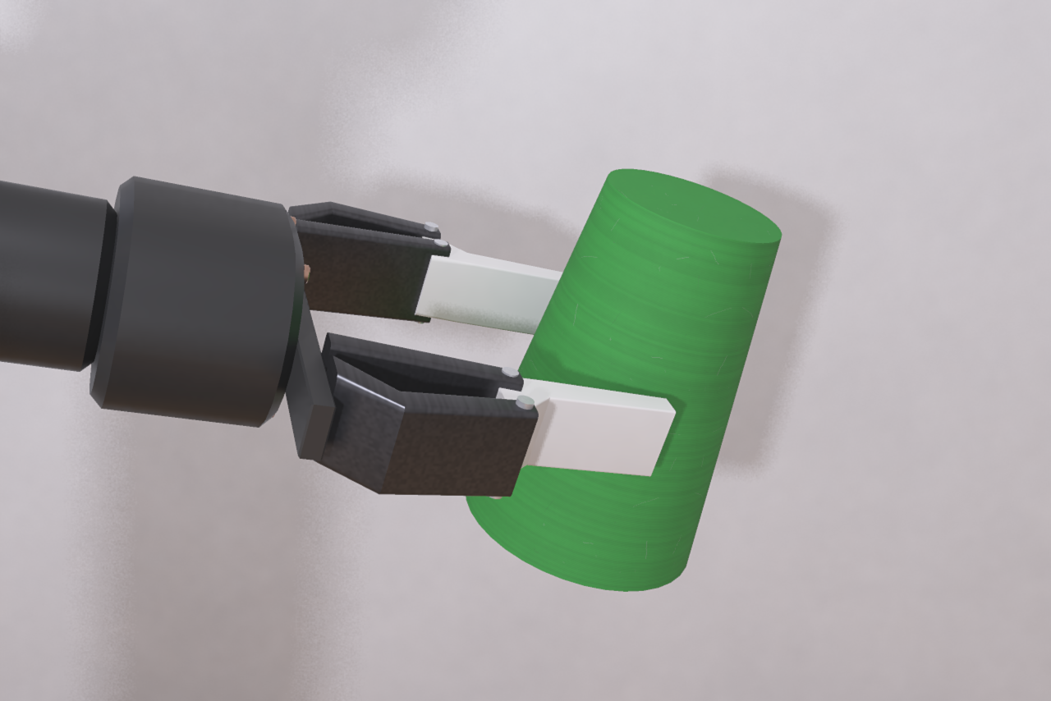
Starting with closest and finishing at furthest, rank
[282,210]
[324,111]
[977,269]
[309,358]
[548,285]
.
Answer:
[309,358], [282,210], [548,285], [324,111], [977,269]

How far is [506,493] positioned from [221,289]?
8.7 cm

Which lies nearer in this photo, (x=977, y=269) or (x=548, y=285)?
(x=548, y=285)

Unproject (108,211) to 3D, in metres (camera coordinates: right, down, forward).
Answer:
(-0.106, -0.035, 0.310)

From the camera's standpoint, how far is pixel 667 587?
26.32 inches

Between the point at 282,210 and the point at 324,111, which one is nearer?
the point at 282,210

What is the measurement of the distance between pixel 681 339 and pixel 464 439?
0.079 meters

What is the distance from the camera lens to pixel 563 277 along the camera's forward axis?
36.5cm

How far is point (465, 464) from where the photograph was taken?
299mm

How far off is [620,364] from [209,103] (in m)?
0.298

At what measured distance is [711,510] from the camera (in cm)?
65.0

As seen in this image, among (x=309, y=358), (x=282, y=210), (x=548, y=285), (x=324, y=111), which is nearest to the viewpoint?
(x=309, y=358)

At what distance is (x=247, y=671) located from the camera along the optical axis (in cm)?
68.4

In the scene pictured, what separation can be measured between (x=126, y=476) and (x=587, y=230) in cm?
37.1

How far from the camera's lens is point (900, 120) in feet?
1.869

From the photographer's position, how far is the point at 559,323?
359 millimetres

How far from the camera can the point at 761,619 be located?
678 mm

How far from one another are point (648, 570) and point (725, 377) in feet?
0.211

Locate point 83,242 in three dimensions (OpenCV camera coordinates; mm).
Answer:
(-109, -27, 299)

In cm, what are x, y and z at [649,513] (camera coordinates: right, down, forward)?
(3.7, 4.8, 36.1)

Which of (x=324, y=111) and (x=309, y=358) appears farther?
(x=324, y=111)

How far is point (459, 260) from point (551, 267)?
8.19 inches

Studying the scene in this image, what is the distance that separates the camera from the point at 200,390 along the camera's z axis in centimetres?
30.4
